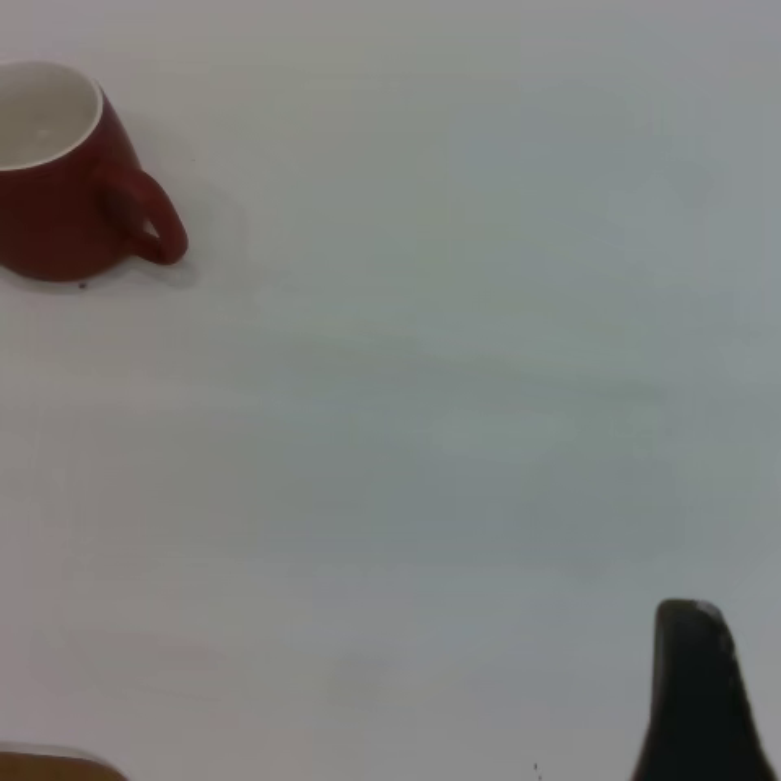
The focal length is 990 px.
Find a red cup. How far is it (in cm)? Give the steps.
Location: (82, 202)
Edges: (93, 80), (93, 274)
Apparent size = 274 - 80 = 194 px
Real size ≈ 10.2 cm
Depth = focal length × real size / apparent size = 990 × 10.2 / 194 = 52.1 cm
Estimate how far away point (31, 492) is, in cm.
48.9
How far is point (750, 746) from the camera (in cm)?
9.1
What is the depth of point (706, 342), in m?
0.56
